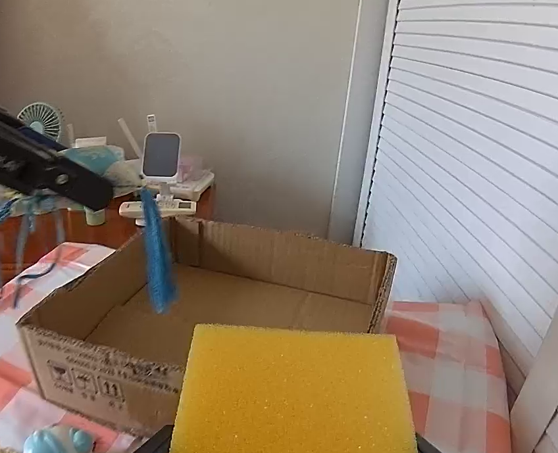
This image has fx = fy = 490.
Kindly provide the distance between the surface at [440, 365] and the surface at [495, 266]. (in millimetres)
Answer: 160 mm
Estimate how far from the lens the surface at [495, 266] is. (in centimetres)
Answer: 52.1 cm
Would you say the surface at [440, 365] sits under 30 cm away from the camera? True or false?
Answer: false
